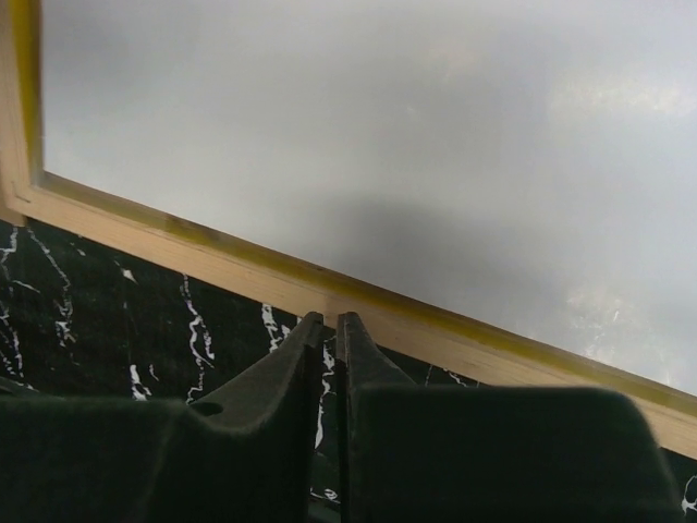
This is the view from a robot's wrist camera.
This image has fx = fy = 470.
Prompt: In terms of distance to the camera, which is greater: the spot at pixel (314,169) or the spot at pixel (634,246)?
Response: The spot at pixel (314,169) is the more distant one.

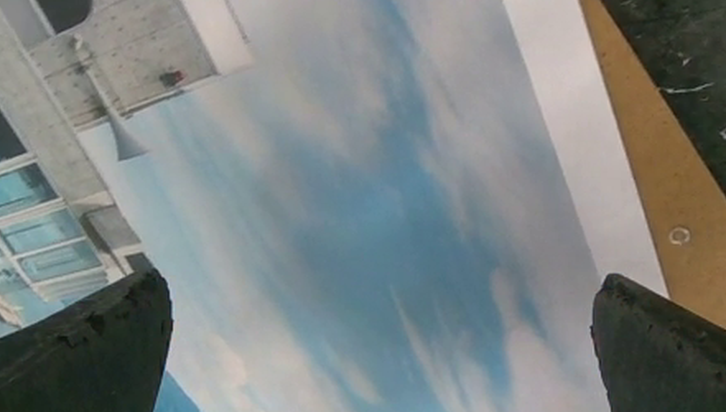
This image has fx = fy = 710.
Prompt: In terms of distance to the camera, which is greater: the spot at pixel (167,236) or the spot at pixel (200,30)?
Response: The spot at pixel (167,236) is the more distant one.

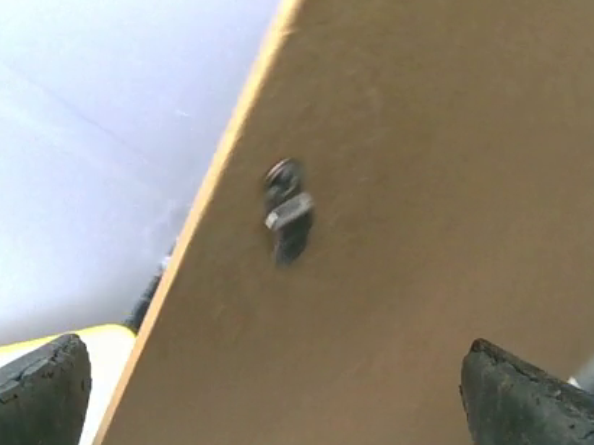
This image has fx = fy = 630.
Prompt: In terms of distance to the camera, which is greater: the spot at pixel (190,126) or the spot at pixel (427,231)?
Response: The spot at pixel (190,126) is the more distant one.

